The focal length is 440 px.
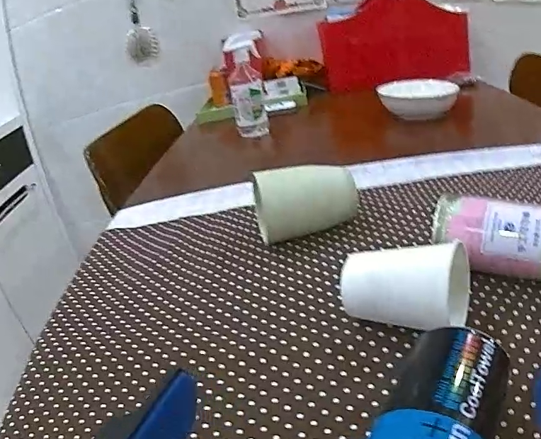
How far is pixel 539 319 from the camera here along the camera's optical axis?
0.295 m

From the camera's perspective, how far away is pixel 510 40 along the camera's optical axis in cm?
123.2

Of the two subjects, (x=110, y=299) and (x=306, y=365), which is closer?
(x=306, y=365)

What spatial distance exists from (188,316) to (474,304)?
0.259m

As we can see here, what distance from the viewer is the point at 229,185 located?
680 millimetres

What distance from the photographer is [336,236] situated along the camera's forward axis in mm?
475

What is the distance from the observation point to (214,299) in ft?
1.369

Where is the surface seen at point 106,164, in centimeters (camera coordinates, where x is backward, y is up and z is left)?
(-86.3, 11.6, 34.6)

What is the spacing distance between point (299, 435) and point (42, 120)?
1535 mm

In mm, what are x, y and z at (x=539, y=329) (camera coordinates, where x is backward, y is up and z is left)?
(-286, -86, -207)

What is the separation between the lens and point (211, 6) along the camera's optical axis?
1251 mm

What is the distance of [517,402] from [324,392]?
13.5 centimetres

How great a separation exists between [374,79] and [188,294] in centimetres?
92.6

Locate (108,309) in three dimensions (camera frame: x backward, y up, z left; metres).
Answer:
(-0.441, -0.091, 0.177)

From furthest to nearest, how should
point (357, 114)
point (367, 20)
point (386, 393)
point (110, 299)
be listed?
point (367, 20)
point (357, 114)
point (110, 299)
point (386, 393)

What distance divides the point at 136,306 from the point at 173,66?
109.0 cm

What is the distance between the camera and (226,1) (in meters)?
1.241

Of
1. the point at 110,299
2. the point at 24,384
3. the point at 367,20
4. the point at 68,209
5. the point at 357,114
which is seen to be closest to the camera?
the point at 24,384

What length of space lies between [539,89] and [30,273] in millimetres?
1690

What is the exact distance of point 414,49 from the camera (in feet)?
3.594

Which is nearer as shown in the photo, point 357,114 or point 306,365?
point 306,365

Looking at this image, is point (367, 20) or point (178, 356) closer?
point (178, 356)

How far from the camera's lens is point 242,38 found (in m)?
0.860
